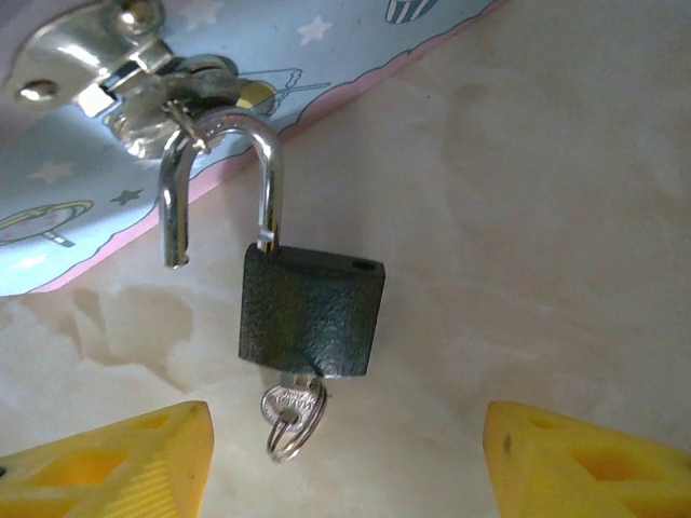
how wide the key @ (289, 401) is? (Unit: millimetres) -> 15 millimetres
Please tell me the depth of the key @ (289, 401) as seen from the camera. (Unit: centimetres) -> 10.7 centimetres
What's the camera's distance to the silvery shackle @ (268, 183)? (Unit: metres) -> 0.091 metres
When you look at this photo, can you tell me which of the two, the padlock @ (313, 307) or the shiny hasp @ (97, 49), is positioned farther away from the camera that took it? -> the padlock
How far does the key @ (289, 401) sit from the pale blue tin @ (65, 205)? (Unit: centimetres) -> 6.7 centimetres
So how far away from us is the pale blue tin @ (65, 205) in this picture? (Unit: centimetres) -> 8.5 centimetres
